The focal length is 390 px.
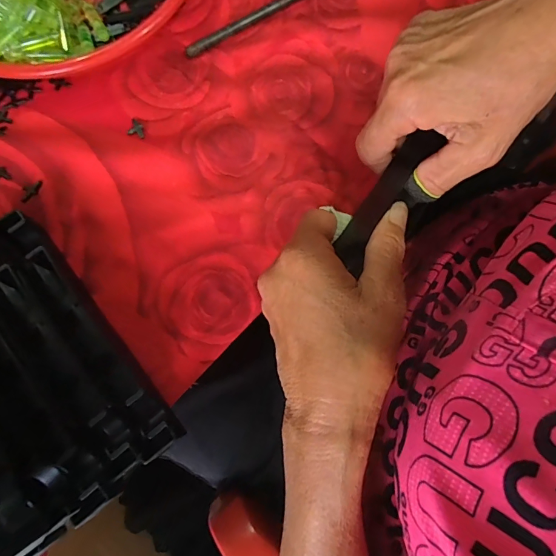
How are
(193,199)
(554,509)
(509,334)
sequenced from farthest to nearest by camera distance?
1. (193,199)
2. (509,334)
3. (554,509)

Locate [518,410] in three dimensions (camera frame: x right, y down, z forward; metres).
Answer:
(0.100, 0.055, 0.162)

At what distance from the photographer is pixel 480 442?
0.16 m

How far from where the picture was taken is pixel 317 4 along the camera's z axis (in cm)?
34.6

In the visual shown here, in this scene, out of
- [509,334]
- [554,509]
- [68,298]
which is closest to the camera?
[554,509]

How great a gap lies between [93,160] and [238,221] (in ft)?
0.41

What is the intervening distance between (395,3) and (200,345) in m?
0.33

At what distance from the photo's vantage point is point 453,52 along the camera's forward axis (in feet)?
0.67

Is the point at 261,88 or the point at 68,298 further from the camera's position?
the point at 261,88

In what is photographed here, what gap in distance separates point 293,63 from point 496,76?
0.18 metres

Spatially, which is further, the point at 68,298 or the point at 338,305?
the point at 68,298

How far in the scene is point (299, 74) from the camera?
331 millimetres

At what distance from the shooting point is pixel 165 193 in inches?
12.24

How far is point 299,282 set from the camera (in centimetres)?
19.6

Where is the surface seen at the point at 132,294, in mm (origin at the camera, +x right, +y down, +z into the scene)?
(-107, 12, 292)

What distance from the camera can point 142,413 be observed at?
10.35 inches

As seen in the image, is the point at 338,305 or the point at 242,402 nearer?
the point at 338,305

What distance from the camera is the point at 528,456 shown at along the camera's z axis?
150mm

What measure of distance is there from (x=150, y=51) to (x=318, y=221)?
0.779ft

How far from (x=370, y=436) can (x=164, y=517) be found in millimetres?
644

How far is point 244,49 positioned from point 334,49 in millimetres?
76

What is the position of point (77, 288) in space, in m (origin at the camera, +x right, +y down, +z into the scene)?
(-0.146, 0.008, 0.289)

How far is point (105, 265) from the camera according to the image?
0.30 meters
